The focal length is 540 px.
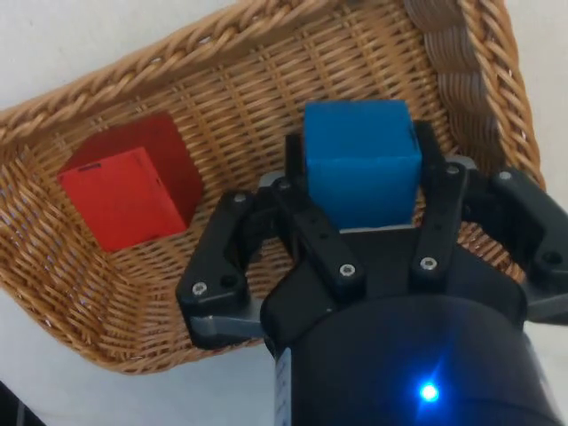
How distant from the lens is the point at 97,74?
0.24 metres

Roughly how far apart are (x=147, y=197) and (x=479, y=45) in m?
0.17

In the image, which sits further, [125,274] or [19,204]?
[125,274]

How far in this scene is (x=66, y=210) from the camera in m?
0.34

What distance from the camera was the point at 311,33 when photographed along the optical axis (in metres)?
0.27

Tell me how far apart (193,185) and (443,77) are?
0.472 feet

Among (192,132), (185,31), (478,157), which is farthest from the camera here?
(192,132)

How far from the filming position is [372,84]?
284mm

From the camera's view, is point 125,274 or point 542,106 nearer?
point 542,106

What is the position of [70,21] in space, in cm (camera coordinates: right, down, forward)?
(-11.4, -10.6, 28.7)

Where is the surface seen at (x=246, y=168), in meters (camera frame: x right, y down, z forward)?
(-0.023, -0.032, 0.316)

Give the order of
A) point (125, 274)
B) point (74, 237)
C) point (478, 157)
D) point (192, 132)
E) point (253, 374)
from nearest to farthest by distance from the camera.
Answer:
point (478, 157) < point (192, 132) < point (74, 237) < point (125, 274) < point (253, 374)

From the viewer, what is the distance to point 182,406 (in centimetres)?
49.0

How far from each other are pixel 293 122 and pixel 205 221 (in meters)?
0.09

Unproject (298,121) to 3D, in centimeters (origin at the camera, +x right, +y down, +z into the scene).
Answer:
(0.7, -5.6, 29.7)

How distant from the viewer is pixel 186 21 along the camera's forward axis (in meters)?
0.28

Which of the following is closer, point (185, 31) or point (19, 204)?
point (185, 31)

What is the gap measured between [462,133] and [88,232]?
0.781ft

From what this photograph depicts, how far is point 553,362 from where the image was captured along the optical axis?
41.9 cm

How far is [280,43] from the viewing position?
0.27 m

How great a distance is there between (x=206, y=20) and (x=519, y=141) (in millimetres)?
146

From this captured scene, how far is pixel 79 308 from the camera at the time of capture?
0.35 m

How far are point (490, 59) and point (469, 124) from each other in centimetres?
5.2
